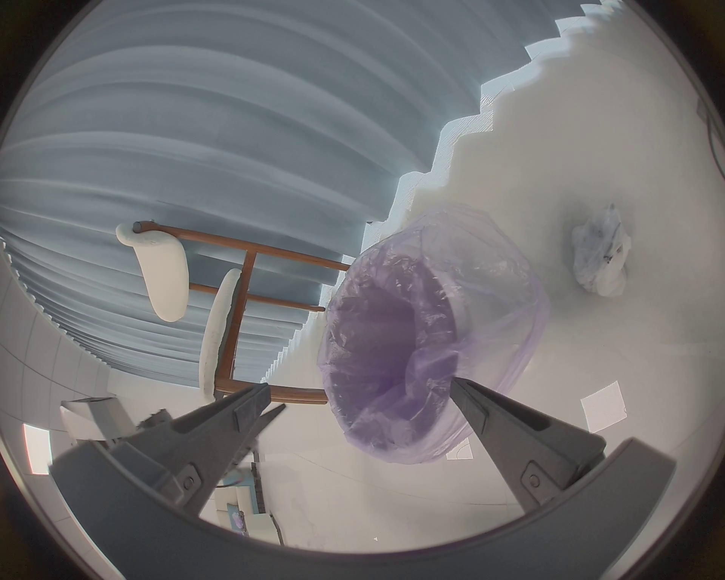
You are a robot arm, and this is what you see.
How far does the point at (x=520, y=160) sit from the point at (x=252, y=147)? Use centimeters. A rough figure will do.
Answer: 59
In the actual world, the point at (x=230, y=132) is how far from the point at (x=302, y=319)? Use centimeters. A rough figure will do.
Answer: 92
If I'm looking through this camera, how far away is the point at (x=499, y=227)? Use centimeters. A rough figure will do.
Answer: 33
Which sits further from the lens, the point at (x=520, y=160) or the point at (x=347, y=426)?
Answer: point at (x=520, y=160)
